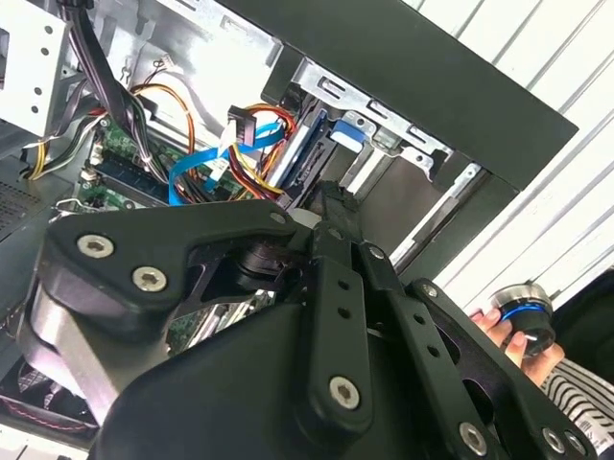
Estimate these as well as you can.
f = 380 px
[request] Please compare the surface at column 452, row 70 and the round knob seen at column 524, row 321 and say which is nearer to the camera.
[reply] The surface at column 452, row 70.
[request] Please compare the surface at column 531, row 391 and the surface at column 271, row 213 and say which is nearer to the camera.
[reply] The surface at column 531, row 391.
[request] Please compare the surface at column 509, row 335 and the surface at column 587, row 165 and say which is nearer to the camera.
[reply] The surface at column 587, row 165.
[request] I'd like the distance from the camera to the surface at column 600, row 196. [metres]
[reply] About 0.374 m.
